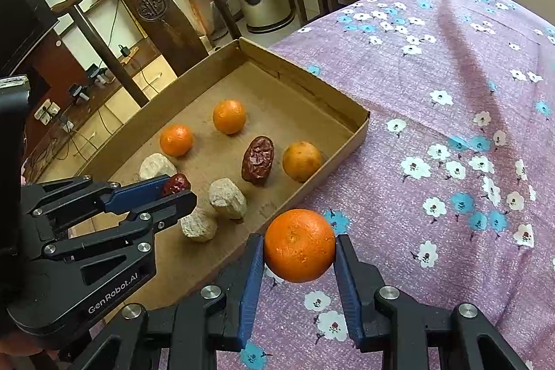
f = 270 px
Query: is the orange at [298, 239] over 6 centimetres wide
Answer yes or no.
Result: No
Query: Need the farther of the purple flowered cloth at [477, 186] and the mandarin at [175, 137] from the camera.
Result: The mandarin is further away.
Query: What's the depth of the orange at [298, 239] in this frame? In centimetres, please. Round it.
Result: 11 centimetres.
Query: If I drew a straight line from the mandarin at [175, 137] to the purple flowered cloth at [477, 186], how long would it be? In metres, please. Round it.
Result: It's about 0.29 metres.
